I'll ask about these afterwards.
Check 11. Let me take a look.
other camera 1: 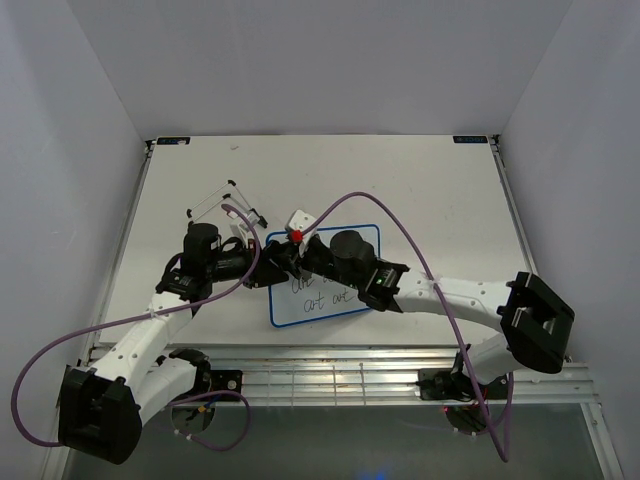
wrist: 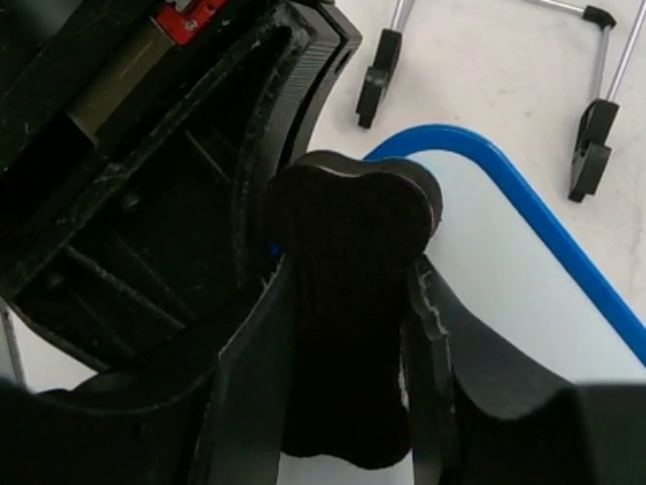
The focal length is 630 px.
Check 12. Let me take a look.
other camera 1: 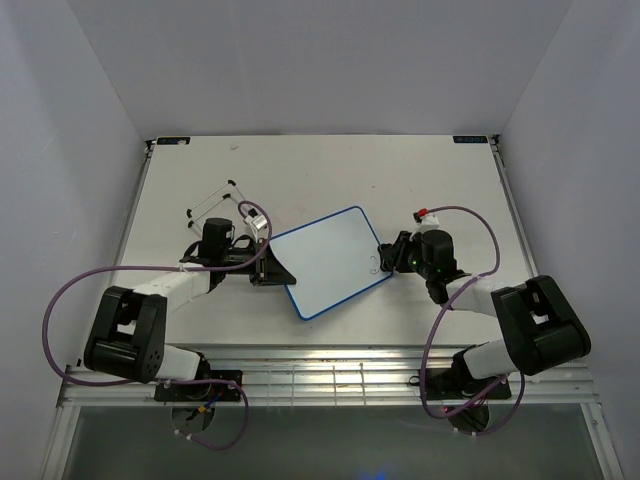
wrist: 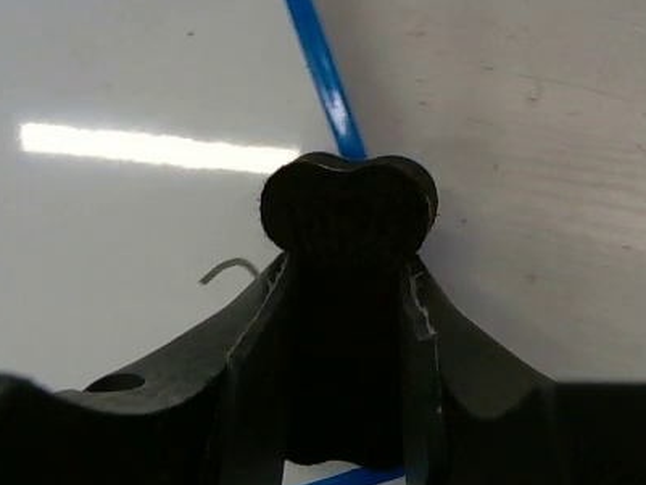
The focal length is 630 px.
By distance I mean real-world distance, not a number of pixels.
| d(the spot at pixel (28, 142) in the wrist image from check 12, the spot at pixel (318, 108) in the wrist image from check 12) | 13.1 centimeters. |
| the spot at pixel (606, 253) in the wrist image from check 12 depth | 15.4 centimeters. |
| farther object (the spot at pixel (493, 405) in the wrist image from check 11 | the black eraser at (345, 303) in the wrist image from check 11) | The black eraser at (345, 303) in the wrist image from check 11. |
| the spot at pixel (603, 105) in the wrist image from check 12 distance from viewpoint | 15.6 centimeters. |
